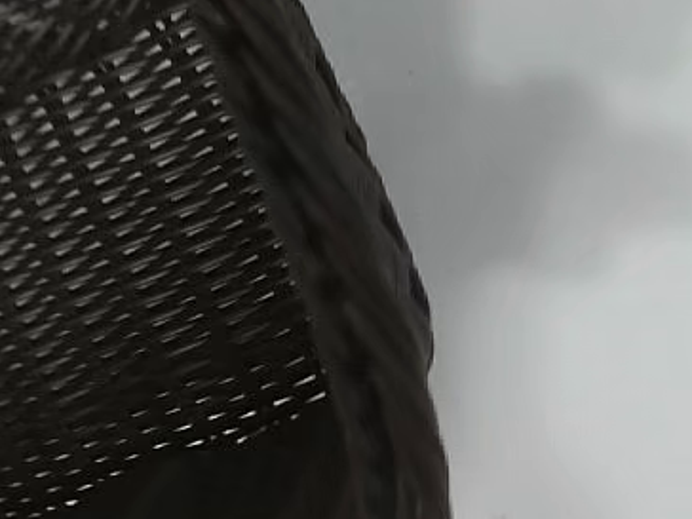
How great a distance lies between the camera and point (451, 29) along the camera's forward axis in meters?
0.331

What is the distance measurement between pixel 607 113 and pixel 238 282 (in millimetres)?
134

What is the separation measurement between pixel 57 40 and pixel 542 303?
191 mm

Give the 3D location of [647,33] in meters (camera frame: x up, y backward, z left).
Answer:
(0.072, -0.303, -0.095)

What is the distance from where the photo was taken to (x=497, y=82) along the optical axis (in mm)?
323

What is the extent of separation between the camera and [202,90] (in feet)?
1.115

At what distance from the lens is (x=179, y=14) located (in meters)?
0.344

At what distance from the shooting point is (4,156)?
35.7 centimetres

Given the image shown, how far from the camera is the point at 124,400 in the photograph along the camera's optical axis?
0.335m

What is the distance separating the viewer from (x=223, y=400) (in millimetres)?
329

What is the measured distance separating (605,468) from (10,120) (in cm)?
24.0

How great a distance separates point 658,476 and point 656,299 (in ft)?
0.177

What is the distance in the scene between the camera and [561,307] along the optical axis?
307 millimetres

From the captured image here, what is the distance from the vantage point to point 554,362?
1.005ft

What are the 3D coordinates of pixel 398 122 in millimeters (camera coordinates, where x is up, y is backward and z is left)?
(47, -336, -18)

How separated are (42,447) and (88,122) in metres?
0.113

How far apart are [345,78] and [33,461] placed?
169 millimetres

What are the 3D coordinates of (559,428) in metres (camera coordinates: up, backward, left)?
(-0.054, -0.304, -0.068)
